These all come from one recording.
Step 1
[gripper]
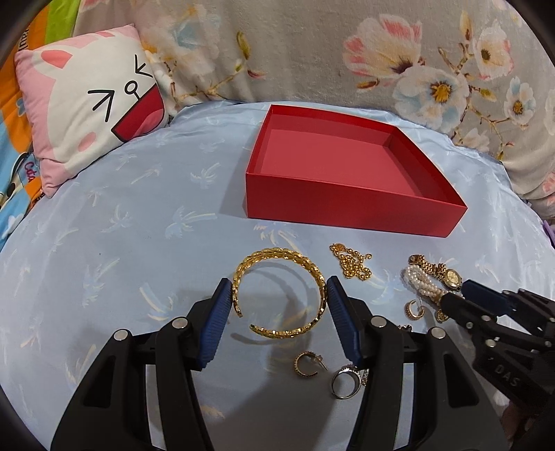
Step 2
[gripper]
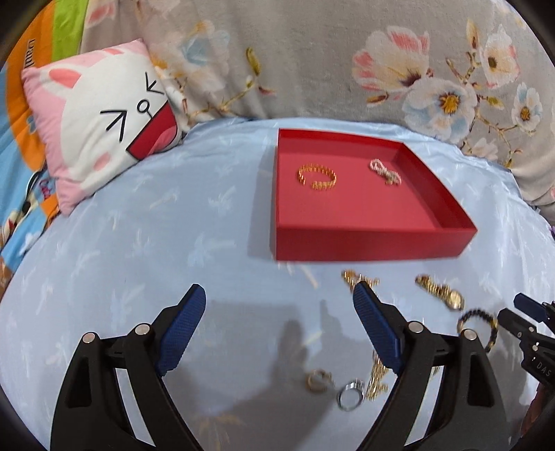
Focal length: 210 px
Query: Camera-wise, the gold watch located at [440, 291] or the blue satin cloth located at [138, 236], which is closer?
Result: the gold watch
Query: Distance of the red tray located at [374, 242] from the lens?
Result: 0.180 m
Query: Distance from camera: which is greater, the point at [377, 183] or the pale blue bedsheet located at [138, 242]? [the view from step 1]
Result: the point at [377, 183]
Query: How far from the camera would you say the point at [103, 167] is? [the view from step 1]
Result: 0.264 m
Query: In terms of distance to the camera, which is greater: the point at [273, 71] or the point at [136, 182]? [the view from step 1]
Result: the point at [273, 71]
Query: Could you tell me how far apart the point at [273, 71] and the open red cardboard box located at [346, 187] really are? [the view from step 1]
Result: 0.392 m
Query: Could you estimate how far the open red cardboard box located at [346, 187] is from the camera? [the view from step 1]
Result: 0.164 m
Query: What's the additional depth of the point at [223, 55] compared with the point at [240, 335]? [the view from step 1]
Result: 0.236 m
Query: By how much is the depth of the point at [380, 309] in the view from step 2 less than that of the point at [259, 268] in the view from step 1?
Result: 0.079 m
